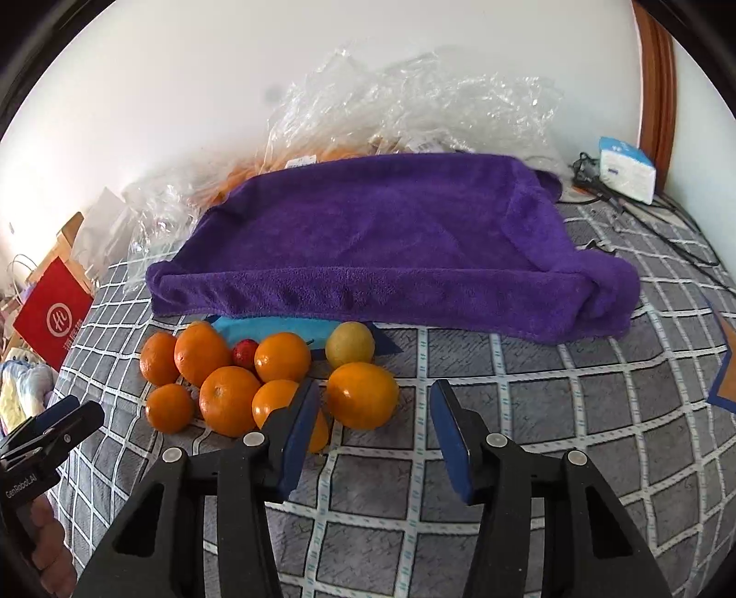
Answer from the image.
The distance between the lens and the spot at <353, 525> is 4.0 in.
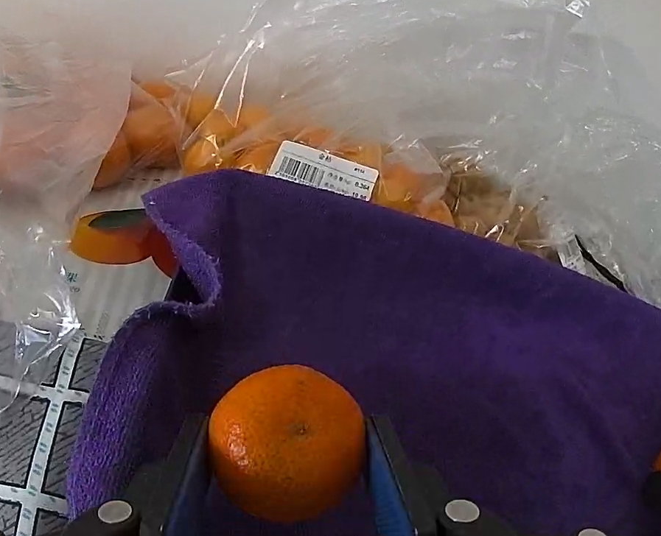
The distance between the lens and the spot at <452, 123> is 11.6 in.
